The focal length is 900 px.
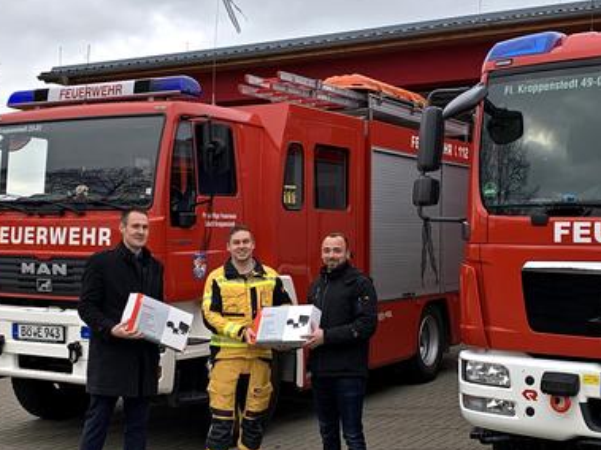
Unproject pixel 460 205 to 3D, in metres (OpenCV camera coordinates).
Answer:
(1.91, -0.23, 10.82)

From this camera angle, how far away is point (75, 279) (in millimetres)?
6683

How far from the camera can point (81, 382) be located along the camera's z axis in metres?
6.54

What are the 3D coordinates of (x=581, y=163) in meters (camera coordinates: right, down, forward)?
(1.56, -0.34, 5.07)

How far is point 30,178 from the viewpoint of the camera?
7166 millimetres

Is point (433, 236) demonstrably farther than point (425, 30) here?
No

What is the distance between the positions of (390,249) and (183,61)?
9591 mm

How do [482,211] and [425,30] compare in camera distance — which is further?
[425,30]

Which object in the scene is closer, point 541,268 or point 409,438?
point 541,268

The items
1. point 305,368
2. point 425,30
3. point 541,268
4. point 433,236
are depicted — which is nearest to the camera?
point 541,268

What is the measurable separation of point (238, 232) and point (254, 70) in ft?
39.7

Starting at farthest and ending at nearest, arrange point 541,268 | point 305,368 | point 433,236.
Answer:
point 433,236, point 305,368, point 541,268

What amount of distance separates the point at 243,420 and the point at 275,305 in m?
0.80

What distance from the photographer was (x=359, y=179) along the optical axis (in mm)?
8811

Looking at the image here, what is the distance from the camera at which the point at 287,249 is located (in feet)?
25.3

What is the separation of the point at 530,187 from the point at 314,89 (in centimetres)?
357

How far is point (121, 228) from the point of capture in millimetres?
5954

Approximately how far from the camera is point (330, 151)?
839cm

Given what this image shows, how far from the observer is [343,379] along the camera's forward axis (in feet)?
17.9

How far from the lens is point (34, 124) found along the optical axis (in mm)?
7345

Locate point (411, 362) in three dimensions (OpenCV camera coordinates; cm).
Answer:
(126, 156, 1015)

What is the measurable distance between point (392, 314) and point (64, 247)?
391 cm

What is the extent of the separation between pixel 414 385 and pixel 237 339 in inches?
202
